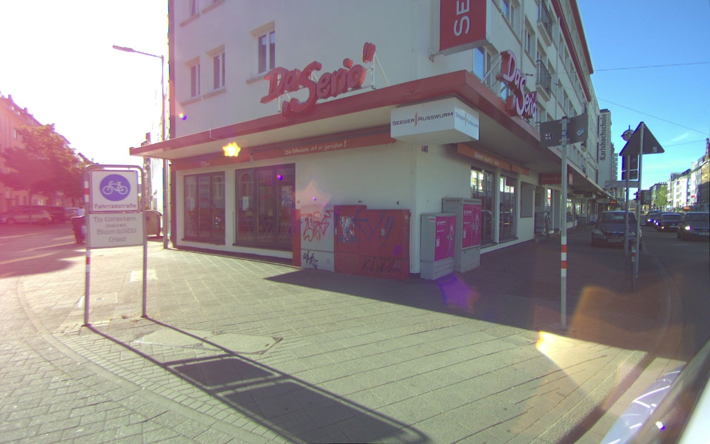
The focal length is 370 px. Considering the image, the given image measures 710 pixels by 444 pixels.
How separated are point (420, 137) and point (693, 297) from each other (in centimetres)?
568

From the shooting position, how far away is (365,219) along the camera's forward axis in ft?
27.1

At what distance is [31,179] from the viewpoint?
31436mm

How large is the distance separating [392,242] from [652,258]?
9.32 metres

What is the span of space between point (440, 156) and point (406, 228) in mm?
2087

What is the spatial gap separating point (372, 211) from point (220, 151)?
6.34 meters

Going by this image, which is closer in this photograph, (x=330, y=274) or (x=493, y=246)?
(x=330, y=274)

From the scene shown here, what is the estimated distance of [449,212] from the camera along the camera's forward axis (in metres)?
8.33

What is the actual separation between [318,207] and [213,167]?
5291mm

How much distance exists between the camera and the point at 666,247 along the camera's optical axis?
1520cm

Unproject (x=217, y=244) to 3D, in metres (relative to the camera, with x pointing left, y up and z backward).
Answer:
(4.49, -0.88, -12.46)

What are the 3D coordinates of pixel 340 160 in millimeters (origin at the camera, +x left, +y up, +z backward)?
(238, 1377, -9119)

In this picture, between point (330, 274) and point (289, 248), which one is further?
point (289, 248)

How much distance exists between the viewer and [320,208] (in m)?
9.09

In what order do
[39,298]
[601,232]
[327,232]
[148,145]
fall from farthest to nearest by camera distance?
[601,232] > [148,145] > [327,232] > [39,298]

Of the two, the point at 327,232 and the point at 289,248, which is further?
the point at 289,248

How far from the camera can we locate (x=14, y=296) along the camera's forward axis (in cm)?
669

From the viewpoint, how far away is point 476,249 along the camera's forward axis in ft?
30.8

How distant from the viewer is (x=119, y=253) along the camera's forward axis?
1263cm

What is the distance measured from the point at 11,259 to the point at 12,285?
5.67 m

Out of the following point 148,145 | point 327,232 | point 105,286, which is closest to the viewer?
point 105,286

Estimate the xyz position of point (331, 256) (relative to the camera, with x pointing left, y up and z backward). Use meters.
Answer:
(0.45, -0.90, -8.93)

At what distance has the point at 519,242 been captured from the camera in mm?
15139
